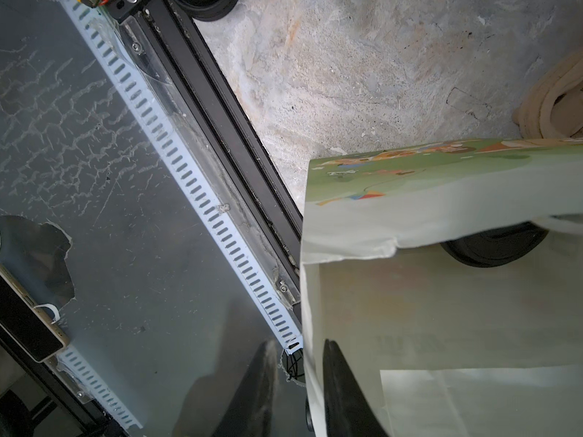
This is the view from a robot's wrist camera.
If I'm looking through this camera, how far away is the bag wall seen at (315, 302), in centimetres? 9.7 centimetres
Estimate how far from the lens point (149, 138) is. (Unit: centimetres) 33.1 centimetres
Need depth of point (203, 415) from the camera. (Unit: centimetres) 45.5 centimetres
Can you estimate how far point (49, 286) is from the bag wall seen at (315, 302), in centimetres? 51.3 centimetres
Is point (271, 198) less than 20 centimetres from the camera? no
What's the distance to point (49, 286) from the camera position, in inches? 15.9 inches
